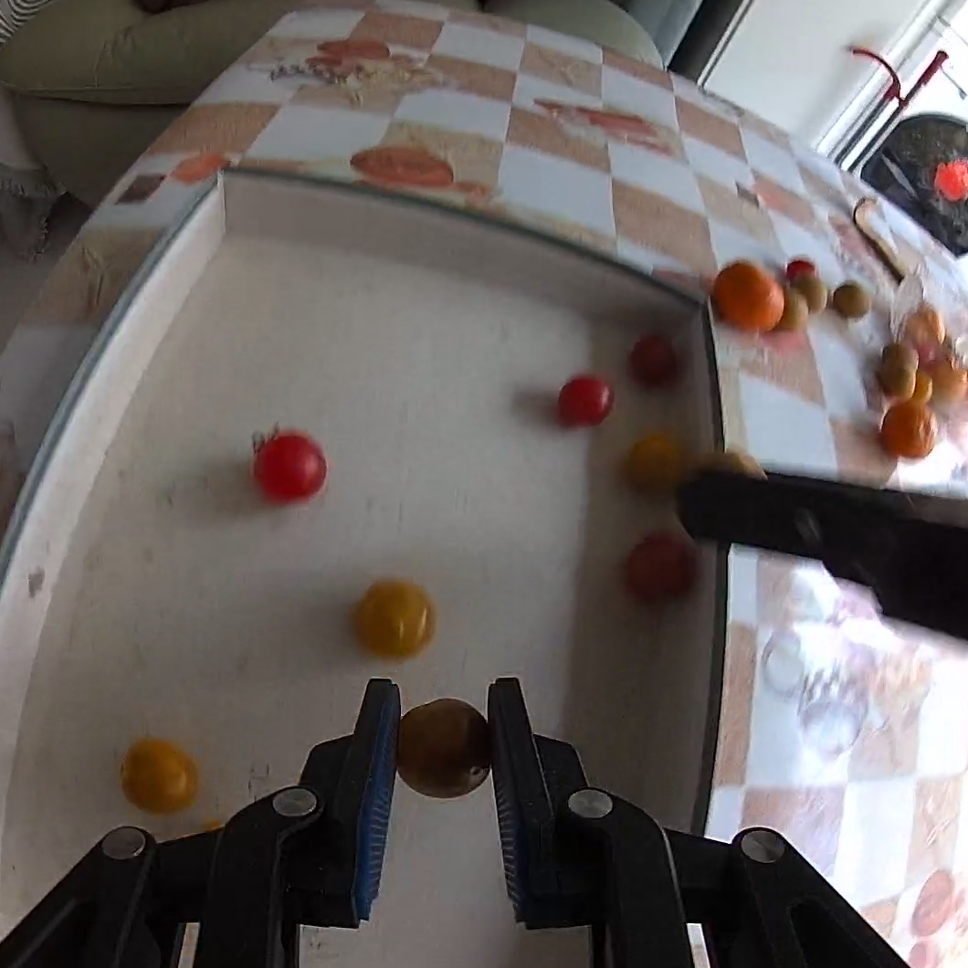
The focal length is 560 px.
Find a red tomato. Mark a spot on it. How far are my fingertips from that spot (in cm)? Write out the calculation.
Where the fingertips would meet: at (443, 697), depth ≈ 13.1 cm
Red tomato: at (289, 467), depth ≈ 15.7 cm
Forward = object depth - fingertip depth = 15.7 - 13.1 = 2.6 cm
Right of the fingertips ≈ -4.4 cm
Down from the fingertips ≈ -5.9 cm
Distance = sqrt(forward^2 + right^2 + down^2) = sqrt(2.6^2 + (-4.4)^2 + (-5.9)^2) = 7.8 cm
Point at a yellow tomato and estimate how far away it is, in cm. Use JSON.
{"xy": [159, 774], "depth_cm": 12.4}
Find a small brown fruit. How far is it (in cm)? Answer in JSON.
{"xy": [445, 747], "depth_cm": 10.9}
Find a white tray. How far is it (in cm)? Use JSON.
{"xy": [404, 229], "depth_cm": 19.8}
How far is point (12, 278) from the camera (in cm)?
78.1
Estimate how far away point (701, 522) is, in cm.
12.4
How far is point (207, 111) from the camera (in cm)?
23.3
